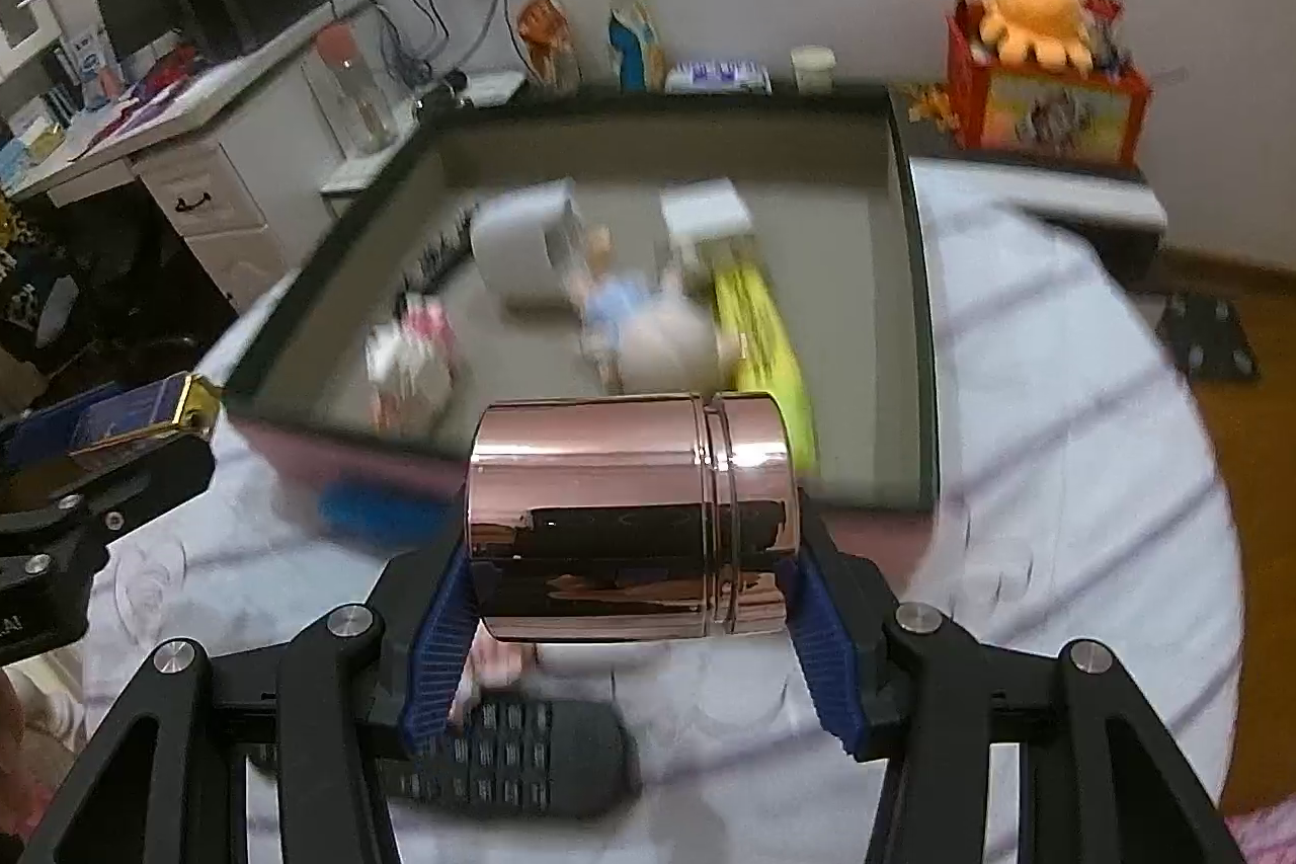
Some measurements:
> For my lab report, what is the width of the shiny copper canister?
0.053 metres
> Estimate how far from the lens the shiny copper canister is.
0.091 metres
